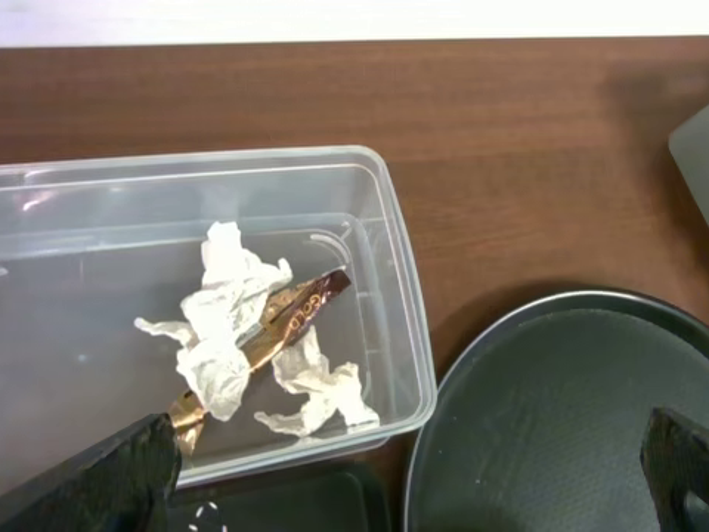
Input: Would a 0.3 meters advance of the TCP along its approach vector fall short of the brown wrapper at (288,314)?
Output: no
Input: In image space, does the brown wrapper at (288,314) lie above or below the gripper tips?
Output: above
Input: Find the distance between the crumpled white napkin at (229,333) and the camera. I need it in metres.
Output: 0.324
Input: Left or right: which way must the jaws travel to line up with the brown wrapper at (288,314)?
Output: left
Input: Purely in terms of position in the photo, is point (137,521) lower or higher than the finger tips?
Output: lower
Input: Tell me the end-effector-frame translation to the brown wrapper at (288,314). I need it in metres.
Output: left by 0.091, down by 0.111, forward by 0.225
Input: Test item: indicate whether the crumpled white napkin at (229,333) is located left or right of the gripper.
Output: left
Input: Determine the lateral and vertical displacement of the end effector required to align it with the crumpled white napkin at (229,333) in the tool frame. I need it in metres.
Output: left by 0.125, down by 0.111
